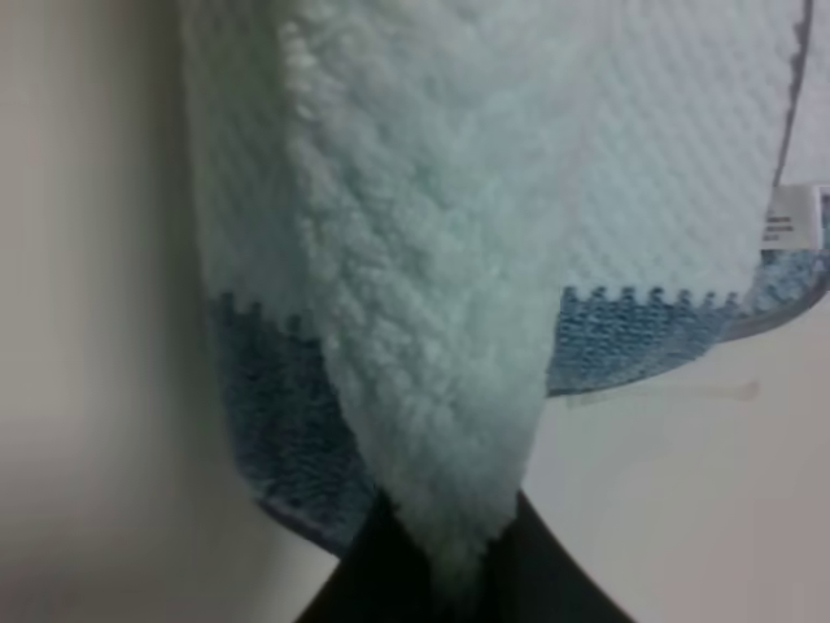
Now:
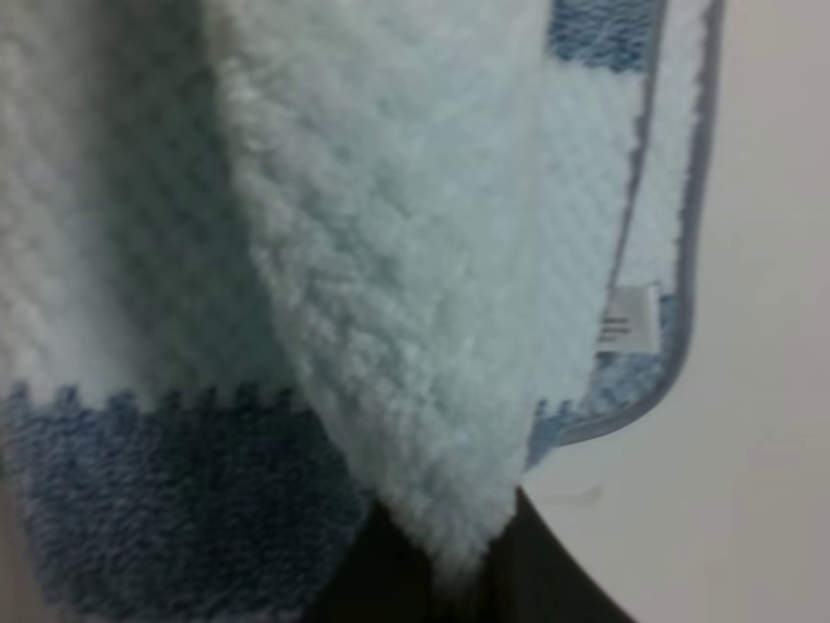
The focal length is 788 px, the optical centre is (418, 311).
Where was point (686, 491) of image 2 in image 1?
out of view
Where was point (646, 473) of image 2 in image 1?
[803, 373]
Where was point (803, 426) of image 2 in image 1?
out of view
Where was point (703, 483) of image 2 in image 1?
out of view
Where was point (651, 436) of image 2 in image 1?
[809, 338]
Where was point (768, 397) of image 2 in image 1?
out of view
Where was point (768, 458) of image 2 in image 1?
out of view
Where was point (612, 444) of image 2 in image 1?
[771, 343]
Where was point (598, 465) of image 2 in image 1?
[756, 363]
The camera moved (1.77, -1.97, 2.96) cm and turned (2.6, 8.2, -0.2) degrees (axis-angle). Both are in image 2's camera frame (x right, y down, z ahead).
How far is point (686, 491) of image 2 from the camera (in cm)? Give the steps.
In image 1: out of view, so can't triangulate
Depth by eye ≈ 28.8 cm
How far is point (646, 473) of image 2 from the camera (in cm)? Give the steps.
In image 1: (803, 373)
Lens distortion: small
With the camera's turn undone = (803, 373) rotated by (-2.6, -8.2, 0.2) degrees = (673, 406)
Disparity in y = 406 - 473 = -67 px
Pixels from centre = 406 - 311 = 95 px
Depth = (focal length × move down - pixels from centre × move ahead) / disparity = (788 × (-1.97) - 95 × 2.96) / (-67) = (-1552.36 - 281.2) / (-67) = -1833.56 / (-67) = 27.4 cm
